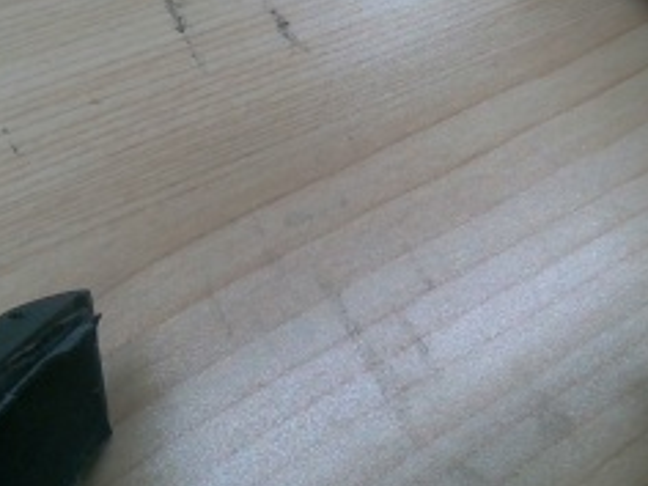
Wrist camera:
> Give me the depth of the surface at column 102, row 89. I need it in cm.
Roughly 13.2 cm
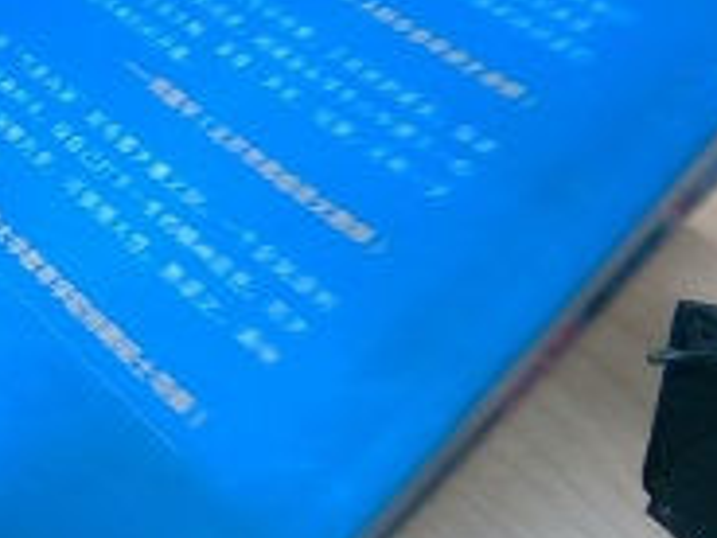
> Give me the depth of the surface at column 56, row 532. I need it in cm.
Roughly 10.5 cm
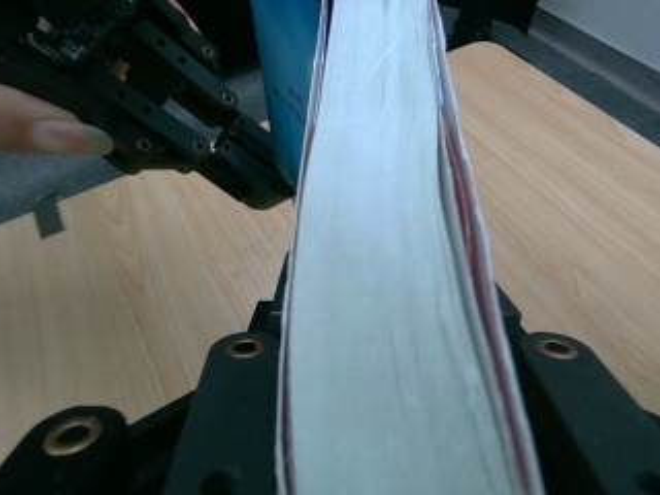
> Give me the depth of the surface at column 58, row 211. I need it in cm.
Roughly 41.5 cm
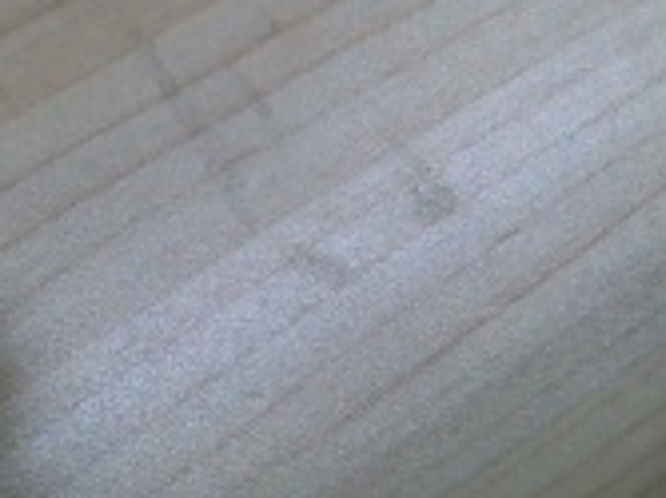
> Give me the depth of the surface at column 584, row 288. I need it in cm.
Roughly 10.8 cm
